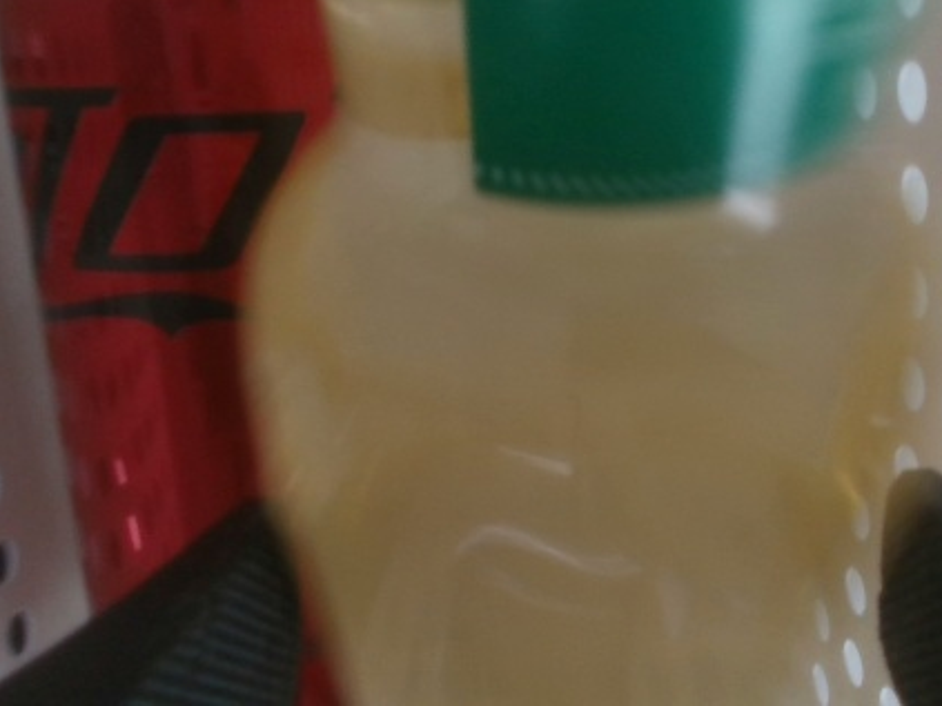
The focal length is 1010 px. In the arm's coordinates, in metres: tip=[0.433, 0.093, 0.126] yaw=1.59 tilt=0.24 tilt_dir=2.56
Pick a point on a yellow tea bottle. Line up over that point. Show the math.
Yellow tea bottle: pixel (566, 350)
Going straight down, the gripper lands at: (548, 434)
Error right in the image ≈ 0.005 m
Error up in the image ≈ 0.013 m
Image right, in the arm's axes = (cos(yaw), sin(yaw)) = (cos(1.59), sin(1.59)) = (-0.019, 1.000)
Image up, in the arm's axes = (-sin(yaw), cos(yaw)) = (-1.000, -0.019)
Move = error right * image right + error up * image up = 0.005 * (-0.019, 1.000) + 0.013 * (-1.000, -0.019) = (-0.013, 0.005) m
Goal = tip + move = (0.433, 0.093) + (-0.013, 0.005) = (0.420, 0.098) m
Distance to move = sqrt((-0.013)^2 + 0.005^2) = 0.014 m
Lined up to begin with (within 0.02 m)? 0.014 < 0.02, so yes
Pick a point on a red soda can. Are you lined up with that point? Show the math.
Red soda can: pixel (119, 194)
Going straight down, the gripper lands at: (548, 434)
Error right in the image ≈ -0.059 m
Error up in the image ≈ 0.044 m
Image right, in the arm's axes = (cos(yaw), sin(yaw)) = (cos(1.59), sin(1.59)) = (-0.019, 1.000)
Image up, in the arm's axes = (-sin(yaw), cos(yaw)) = (-1.000, -0.019)
Move = error right * image right + error up * image up = -0.059 * (-0.019, 1.000) + 0.044 * (-1.000, -0.019) = (-0.043, -0.060) m
Goal = tip + move = (0.433, 0.093) + (-0.043, -0.060) = (0.390, 0.033) m
Distance to move = sqrt((-0.043)^2 + (-0.060)^2) = 0.074 m
Lined up (within 0.02 m)? 0.074 >= 0.02, so no
